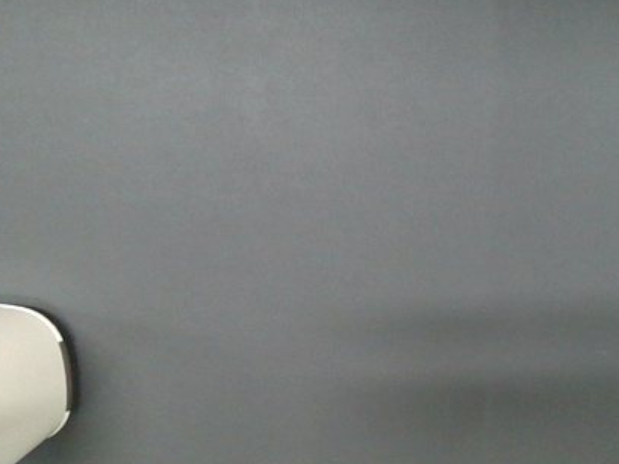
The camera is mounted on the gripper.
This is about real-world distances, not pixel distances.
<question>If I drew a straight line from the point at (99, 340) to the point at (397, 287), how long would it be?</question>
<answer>The point at (99, 340) and the point at (397, 287) are 0.291 m apart.</answer>
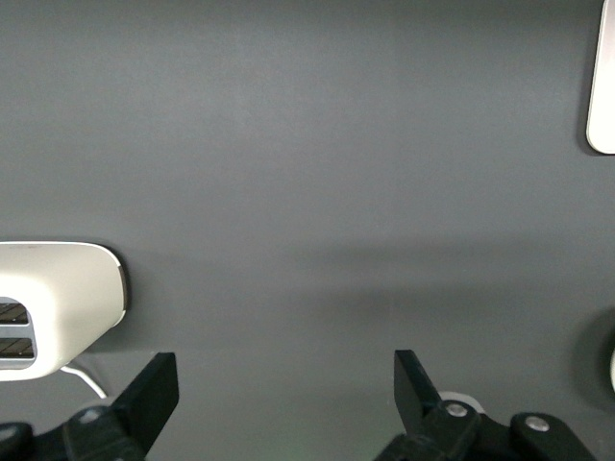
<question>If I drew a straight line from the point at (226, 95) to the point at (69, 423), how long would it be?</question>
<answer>The point at (226, 95) and the point at (69, 423) are 0.477 m apart.</answer>
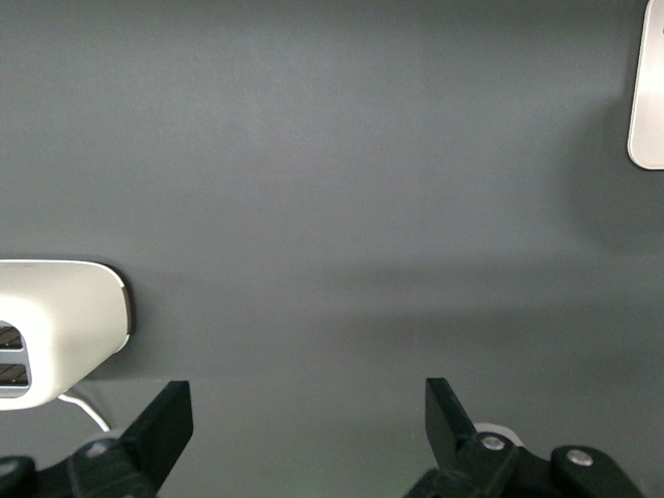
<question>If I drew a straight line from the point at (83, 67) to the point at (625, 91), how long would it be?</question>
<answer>The point at (83, 67) and the point at (625, 91) are 0.687 m apart.</answer>
